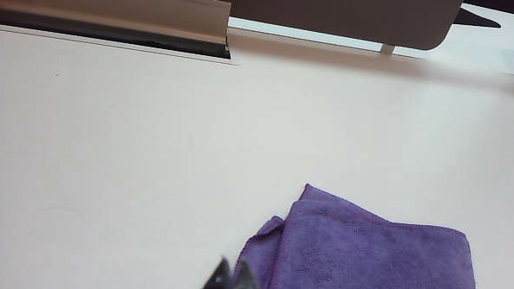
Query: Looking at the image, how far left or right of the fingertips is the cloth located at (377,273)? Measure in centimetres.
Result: right 8.2 centimeters
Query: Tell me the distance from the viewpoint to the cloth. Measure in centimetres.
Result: 27.3 centimeters
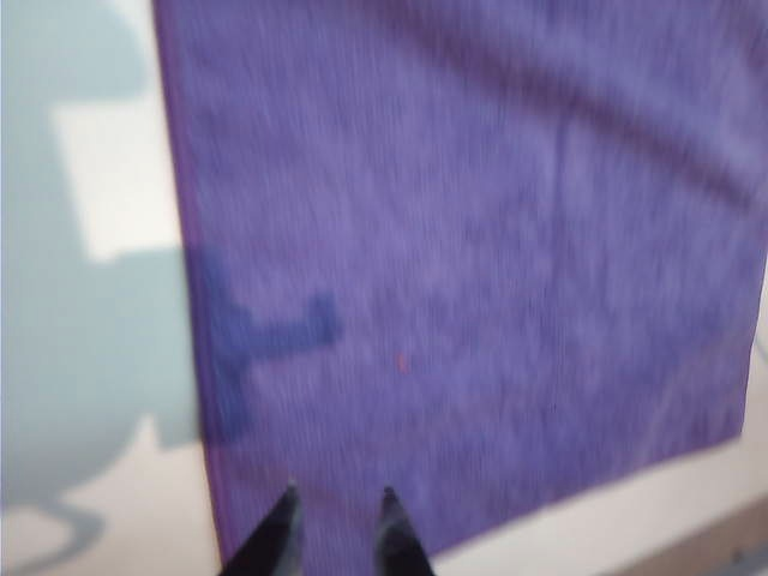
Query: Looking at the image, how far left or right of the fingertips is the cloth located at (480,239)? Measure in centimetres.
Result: right 4.2 centimeters
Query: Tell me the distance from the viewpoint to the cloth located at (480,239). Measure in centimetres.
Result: 21.2 centimeters
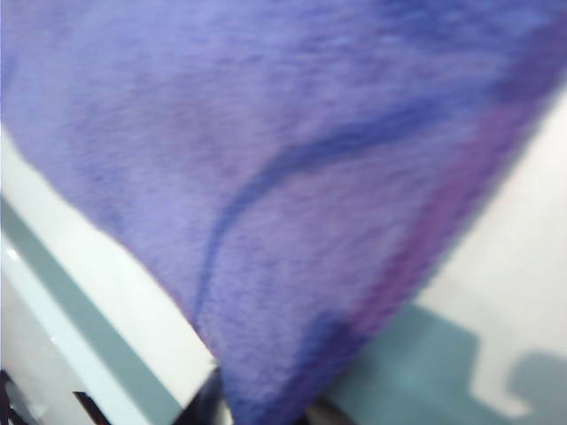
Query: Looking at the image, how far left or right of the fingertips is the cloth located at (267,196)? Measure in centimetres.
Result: right 0.5 centimeters
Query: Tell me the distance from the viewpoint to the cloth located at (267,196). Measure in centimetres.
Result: 7.7 centimeters
